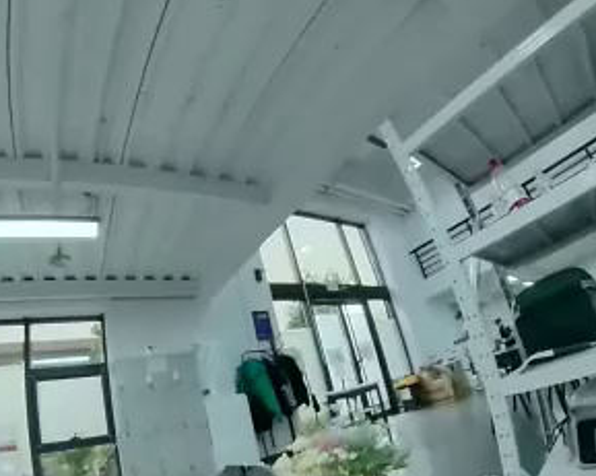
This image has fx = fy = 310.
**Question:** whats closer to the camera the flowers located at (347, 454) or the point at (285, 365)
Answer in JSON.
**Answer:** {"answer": "flowers located at (347, 454)"}

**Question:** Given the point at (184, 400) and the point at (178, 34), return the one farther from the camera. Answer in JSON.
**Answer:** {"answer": "point at (184, 400)"}

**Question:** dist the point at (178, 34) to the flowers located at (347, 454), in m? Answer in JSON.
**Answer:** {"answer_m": 1.93}

